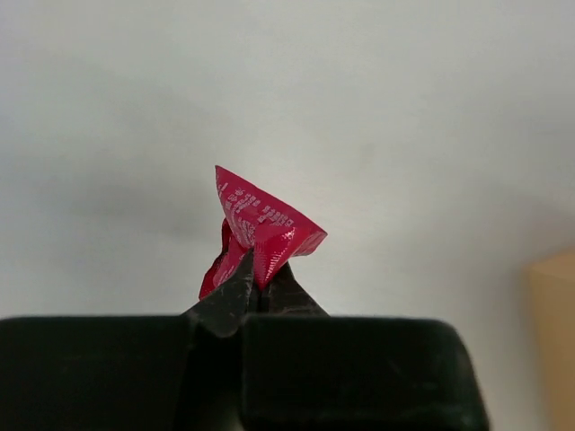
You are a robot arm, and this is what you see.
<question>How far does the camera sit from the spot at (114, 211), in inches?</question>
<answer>9.0in</answer>
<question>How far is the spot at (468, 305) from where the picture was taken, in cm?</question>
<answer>30.6cm</answer>
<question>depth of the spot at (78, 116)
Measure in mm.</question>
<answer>222mm</answer>
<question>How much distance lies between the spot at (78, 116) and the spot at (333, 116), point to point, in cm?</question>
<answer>17.5cm</answer>
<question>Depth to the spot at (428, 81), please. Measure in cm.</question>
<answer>28.6cm</answer>
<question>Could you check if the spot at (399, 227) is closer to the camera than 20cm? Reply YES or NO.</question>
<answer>NO</answer>
